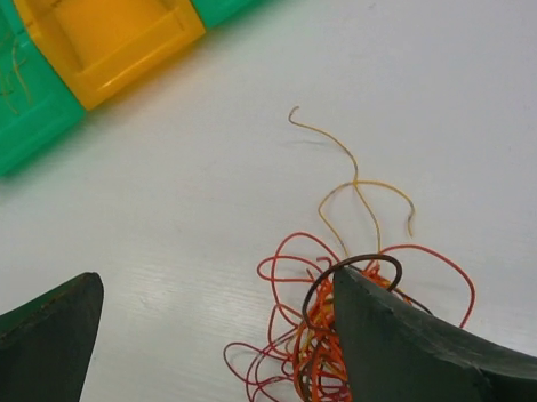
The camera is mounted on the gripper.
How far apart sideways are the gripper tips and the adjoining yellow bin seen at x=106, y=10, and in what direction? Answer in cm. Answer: 11.7 left
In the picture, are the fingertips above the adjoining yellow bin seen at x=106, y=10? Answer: no
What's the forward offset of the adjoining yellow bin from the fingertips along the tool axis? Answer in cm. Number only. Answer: 36.5
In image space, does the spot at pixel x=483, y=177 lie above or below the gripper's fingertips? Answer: above
